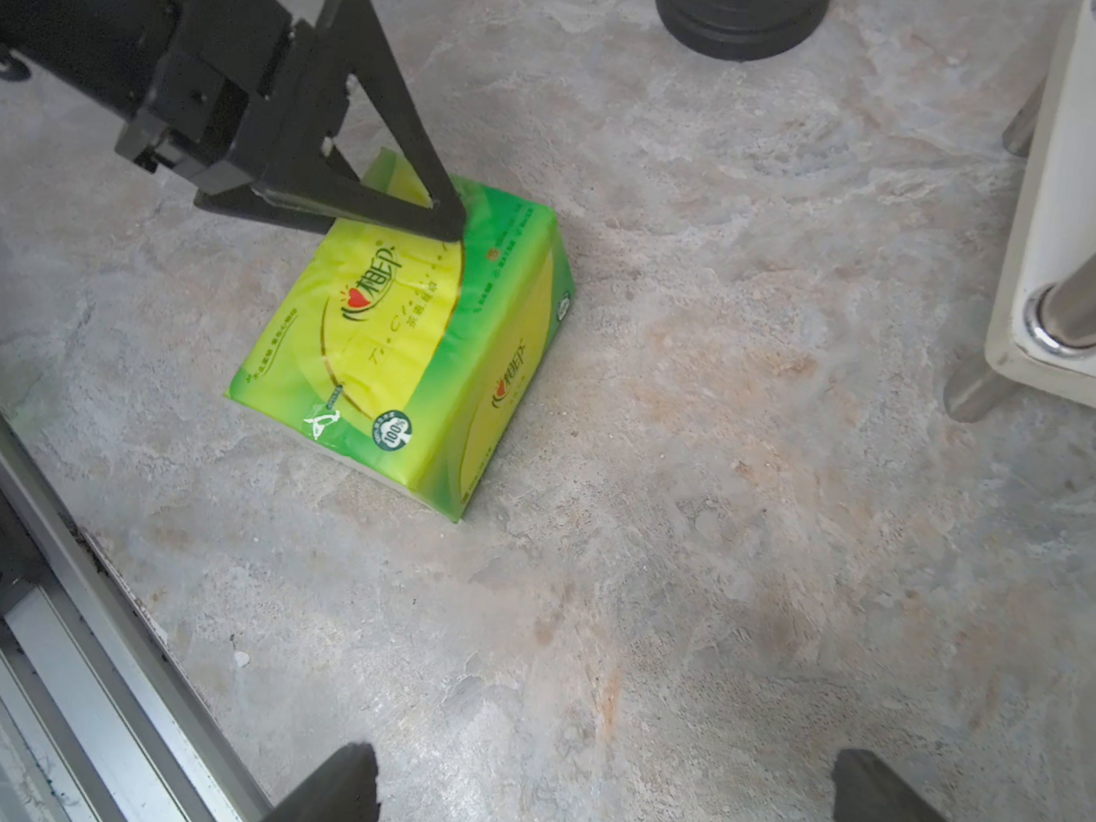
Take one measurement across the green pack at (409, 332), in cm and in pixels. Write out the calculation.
Physical size: about 13.0 cm
Edge pixels: (342, 456), (489, 188)
Size in pixels = sqrt((489 - 342)^2 + (456 - 188)^2) = 306 px
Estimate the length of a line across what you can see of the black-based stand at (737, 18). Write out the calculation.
Physical size: about 10.3 cm
Edge pixels: (662, 18), (822, 18)
Size in pixels = 822 - 662 = 160 px
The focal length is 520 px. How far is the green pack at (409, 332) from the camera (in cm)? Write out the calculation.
Distance from the camera = focal length * physical size / size in pixels = 520 * 13.0 / 306 = 22.1 cm
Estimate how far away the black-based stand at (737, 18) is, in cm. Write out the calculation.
Distance from the camera = focal length * physical size / size in pixels = 520 * 10.3 / 160 = 33.5 cm
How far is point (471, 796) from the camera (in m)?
0.23
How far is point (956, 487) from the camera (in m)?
0.26
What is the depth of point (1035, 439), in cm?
26.1
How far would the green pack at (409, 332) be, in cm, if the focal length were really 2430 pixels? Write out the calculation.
Distance from the camera = focal length * physical size / size in pixels = 2430 * 13.0 / 306 = 103.2 cm
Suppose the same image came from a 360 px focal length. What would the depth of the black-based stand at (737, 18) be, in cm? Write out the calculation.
Distance from the camera = focal length * physical size / size in pixels = 360 * 10.3 / 160 = 23.2 cm
